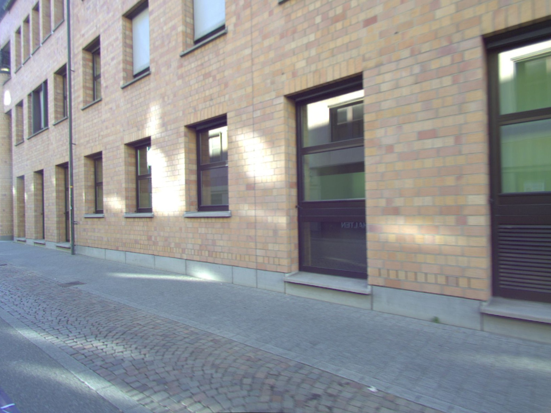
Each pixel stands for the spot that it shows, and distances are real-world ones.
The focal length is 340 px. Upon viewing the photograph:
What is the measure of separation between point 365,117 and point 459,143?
134cm

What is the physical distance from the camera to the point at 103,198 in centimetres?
1072

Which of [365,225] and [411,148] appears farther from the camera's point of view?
[365,225]

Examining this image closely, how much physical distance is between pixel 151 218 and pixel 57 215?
7551 millimetres

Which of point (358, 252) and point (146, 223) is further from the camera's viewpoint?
point (146, 223)

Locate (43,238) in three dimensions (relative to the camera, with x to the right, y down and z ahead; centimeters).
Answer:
(-1024, 138, 1450)

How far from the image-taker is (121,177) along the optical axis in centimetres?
996

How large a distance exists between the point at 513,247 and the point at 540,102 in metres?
1.78

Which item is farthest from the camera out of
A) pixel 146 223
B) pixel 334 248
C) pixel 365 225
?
pixel 146 223

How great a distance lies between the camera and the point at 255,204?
659 cm

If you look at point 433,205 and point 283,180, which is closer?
point 433,205

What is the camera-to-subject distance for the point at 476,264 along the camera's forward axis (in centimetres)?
432

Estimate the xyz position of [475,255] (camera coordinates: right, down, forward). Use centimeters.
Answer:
(243, 58, 438)

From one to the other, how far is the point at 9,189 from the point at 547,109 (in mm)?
24040

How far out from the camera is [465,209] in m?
4.41

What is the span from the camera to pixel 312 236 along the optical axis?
21.5 feet

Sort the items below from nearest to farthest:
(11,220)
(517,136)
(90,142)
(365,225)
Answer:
(517,136) < (365,225) < (90,142) < (11,220)

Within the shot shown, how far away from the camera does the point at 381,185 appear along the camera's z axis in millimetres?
5036

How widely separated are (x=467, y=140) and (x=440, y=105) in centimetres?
57

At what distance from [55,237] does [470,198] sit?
48.6 feet

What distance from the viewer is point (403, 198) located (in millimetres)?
4874

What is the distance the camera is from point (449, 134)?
453 cm

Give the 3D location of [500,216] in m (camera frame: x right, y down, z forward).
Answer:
(2.79, 0.12, 4.49)
